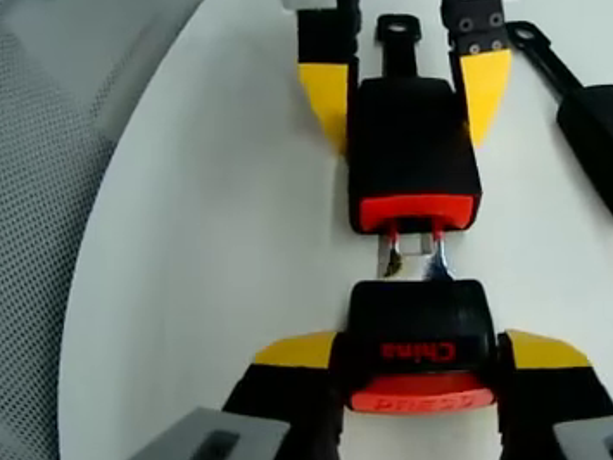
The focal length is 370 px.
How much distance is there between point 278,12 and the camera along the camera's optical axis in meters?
0.238

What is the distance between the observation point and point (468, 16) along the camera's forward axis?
11.0 centimetres

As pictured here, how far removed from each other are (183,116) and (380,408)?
7.22 inches

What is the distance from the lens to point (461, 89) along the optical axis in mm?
131

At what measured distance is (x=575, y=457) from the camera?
45 millimetres

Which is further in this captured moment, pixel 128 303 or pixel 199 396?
pixel 128 303

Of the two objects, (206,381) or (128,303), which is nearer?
(206,381)

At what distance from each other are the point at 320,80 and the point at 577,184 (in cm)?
13.0

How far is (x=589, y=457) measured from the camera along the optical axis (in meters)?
0.043

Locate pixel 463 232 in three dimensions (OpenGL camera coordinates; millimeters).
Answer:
(65, -2, -142)

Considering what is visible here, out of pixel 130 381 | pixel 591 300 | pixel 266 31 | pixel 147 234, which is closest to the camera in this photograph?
pixel 591 300

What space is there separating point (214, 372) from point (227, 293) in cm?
3.4

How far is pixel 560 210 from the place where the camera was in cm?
13.6

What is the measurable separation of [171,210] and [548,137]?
195 millimetres

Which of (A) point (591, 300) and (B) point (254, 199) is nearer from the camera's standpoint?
(A) point (591, 300)

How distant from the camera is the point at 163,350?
0.484 ft

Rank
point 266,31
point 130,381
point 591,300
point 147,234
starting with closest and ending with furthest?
point 591,300
point 130,381
point 147,234
point 266,31

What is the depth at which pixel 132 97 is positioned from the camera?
242 millimetres

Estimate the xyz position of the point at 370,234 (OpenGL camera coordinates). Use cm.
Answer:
(2.6, -0.2, -14.7)

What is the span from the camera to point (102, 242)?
17.8 centimetres

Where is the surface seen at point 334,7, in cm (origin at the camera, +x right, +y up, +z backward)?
(0.6, 8.2, -11.9)

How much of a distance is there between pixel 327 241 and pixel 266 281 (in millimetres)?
31

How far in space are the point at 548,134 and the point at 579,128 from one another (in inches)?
0.79
